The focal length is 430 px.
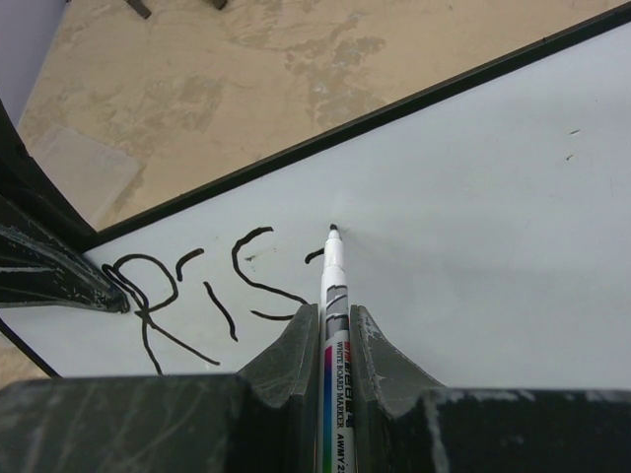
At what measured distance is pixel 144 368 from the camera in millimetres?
248

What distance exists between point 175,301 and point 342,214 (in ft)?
0.328

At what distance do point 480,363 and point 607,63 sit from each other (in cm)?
14.8

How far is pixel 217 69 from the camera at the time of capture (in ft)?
1.885

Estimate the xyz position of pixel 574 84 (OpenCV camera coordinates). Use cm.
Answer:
(9.2, -5.4, 14.6)

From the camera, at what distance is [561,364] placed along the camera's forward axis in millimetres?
211

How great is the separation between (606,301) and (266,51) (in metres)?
0.487

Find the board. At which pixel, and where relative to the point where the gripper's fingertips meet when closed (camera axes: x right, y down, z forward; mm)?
(527,197), offset (79, -44, 22)

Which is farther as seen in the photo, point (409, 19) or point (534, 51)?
point (409, 19)

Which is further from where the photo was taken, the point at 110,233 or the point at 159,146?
the point at 159,146

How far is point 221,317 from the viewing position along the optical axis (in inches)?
8.80

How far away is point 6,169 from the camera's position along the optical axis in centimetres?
19.2

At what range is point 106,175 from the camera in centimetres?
59.4

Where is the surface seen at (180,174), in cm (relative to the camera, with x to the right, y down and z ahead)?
(-16.6, -7.6, 54.3)

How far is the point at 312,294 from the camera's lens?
0.209 m

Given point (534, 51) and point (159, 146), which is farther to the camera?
point (159, 146)

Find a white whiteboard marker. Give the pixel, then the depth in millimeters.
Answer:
[332, 326], 118 millimeters

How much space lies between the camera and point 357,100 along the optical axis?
47.1cm

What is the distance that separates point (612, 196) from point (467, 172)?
6.0 cm
